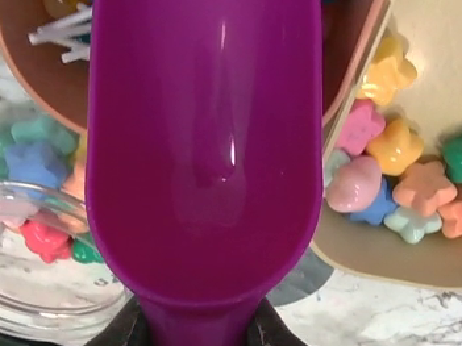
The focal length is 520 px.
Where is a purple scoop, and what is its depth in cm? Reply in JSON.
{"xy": [204, 186], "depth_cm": 14.5}
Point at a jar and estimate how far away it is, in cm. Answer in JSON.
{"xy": [5, 251], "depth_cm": 28.7}
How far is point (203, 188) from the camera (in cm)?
14.5
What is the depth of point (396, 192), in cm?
20.8
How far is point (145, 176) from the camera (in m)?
0.140
